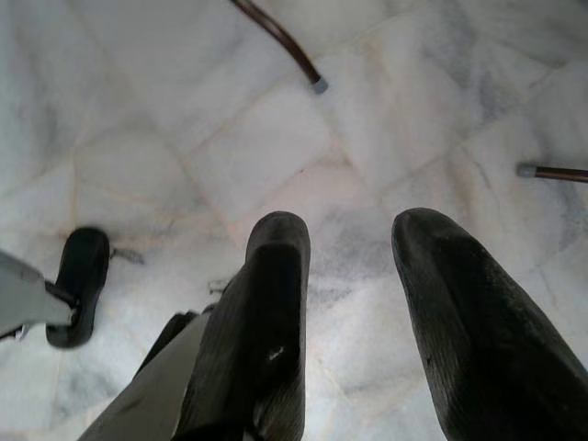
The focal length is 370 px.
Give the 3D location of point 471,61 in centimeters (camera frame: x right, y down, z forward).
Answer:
(34.8, -30.8, 72.0)

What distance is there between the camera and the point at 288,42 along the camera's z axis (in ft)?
2.079

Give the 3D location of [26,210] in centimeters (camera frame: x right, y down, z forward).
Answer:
(-44.3, -1.3, 61.0)

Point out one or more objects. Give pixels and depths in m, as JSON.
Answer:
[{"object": "floor", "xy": [138, 110], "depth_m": 0.626}]

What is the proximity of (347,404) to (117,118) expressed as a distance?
0.641 m

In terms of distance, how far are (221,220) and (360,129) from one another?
0.979ft

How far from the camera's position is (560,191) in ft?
2.401

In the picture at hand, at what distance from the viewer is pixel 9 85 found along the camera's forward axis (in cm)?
60.3

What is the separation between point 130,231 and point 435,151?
56.6 cm

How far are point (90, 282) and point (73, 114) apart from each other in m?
0.280

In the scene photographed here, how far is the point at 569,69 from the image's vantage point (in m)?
0.783

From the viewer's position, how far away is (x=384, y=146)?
68.0 centimetres

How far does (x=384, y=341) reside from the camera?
67.4cm

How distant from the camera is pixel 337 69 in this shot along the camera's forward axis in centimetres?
67.0

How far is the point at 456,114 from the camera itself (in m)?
0.705
